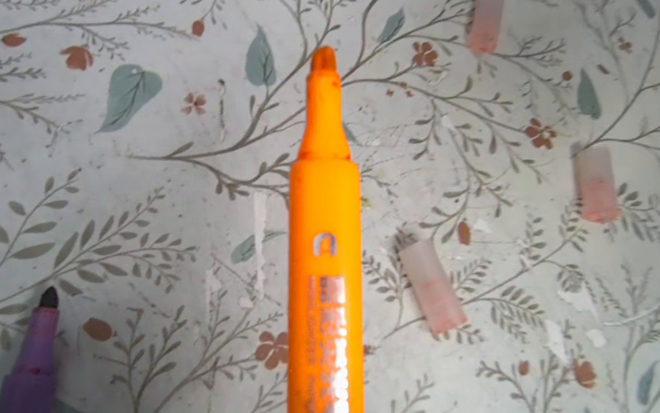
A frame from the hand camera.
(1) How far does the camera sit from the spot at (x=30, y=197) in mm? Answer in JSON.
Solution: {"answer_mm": 165}
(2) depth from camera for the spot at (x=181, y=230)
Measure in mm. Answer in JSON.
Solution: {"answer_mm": 177}
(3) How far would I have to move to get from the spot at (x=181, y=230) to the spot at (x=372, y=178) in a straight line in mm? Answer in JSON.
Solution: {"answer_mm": 87}
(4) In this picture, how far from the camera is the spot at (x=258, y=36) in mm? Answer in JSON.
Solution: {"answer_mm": 217}
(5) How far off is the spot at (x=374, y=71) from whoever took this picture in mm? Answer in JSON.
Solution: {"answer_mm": 232}
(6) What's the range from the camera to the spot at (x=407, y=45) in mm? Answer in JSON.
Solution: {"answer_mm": 244}
